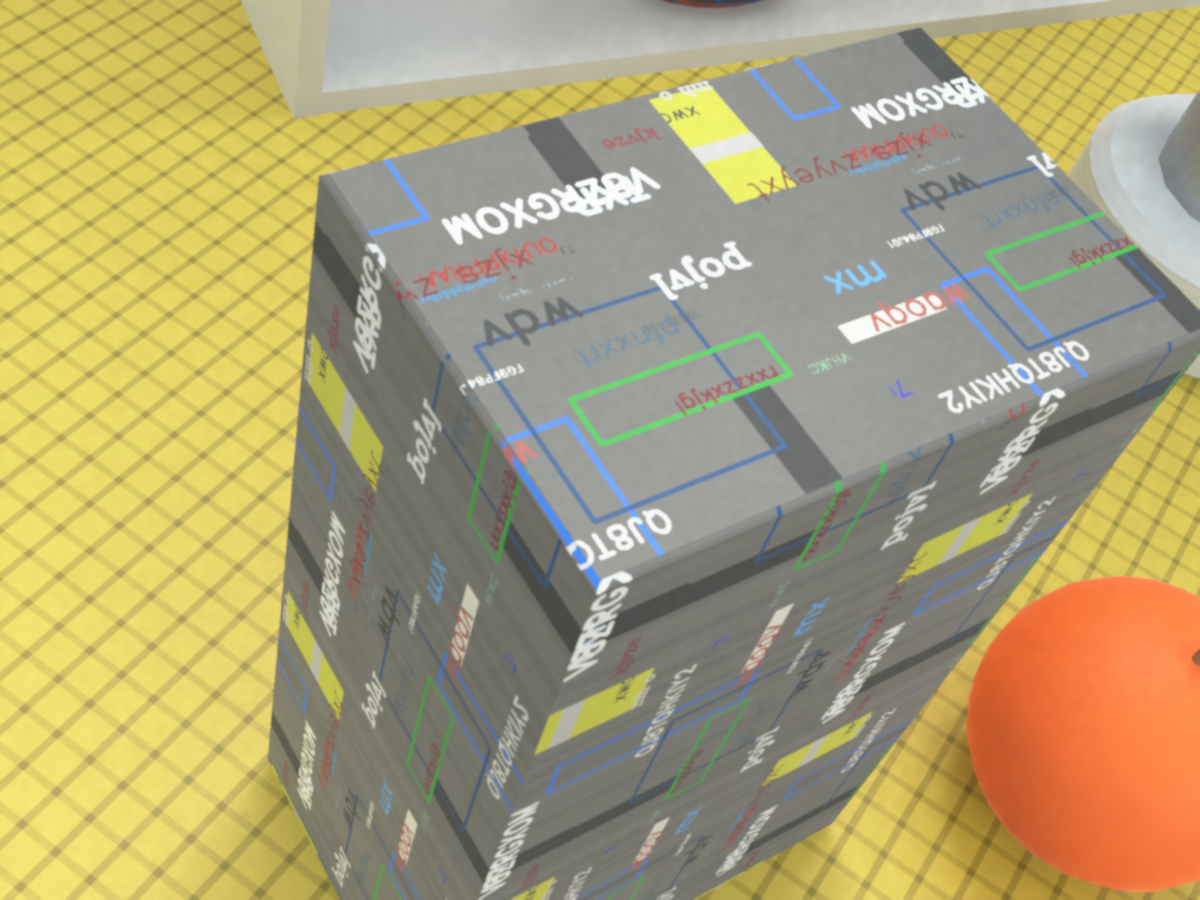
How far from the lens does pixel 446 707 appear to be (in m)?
0.197

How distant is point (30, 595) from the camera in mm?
304

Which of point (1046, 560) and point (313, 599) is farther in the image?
point (1046, 560)

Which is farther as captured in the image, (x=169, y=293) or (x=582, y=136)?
(x=169, y=293)

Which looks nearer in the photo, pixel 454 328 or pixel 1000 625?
pixel 454 328

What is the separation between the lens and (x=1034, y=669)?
29.0cm

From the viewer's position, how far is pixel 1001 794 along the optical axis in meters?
0.295

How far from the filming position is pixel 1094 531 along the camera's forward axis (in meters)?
0.374

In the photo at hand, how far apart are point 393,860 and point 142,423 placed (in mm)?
135

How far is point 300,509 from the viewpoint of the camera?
224mm

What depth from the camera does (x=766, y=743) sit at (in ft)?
0.757

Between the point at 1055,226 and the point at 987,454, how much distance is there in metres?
0.036

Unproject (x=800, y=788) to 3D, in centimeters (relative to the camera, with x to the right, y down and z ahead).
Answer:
(3.5, 5.9, 26.8)

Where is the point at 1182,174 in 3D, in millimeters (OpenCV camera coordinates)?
(152, -72, 400)

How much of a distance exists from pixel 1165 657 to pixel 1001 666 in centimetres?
3.1

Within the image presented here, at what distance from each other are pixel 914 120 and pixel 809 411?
0.187 feet

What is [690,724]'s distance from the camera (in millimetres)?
201
